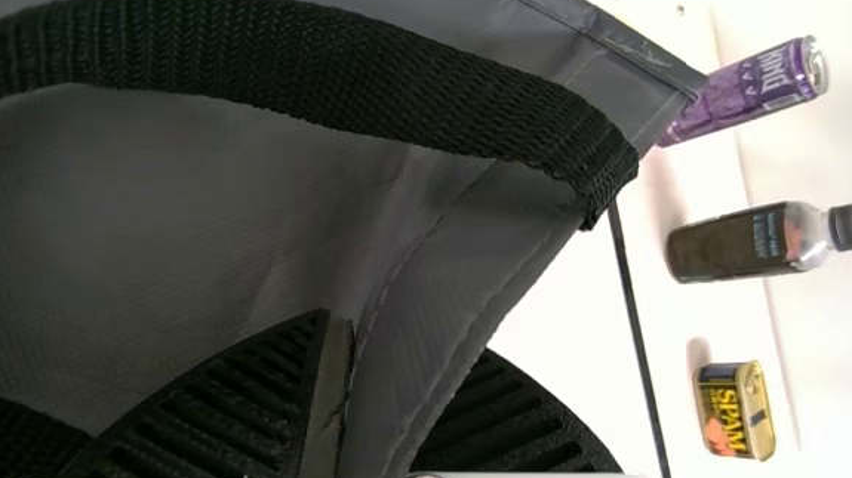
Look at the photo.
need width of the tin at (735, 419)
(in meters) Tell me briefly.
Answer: Something like 0.067m.
